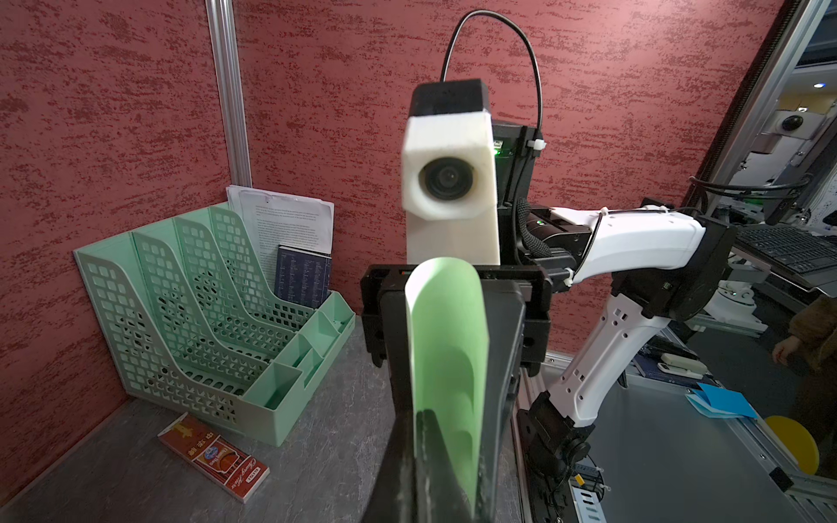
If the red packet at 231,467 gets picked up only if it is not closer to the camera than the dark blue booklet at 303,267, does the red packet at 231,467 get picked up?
No.

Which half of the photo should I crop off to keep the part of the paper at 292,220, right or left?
Right.

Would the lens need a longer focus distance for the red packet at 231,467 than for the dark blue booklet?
No.

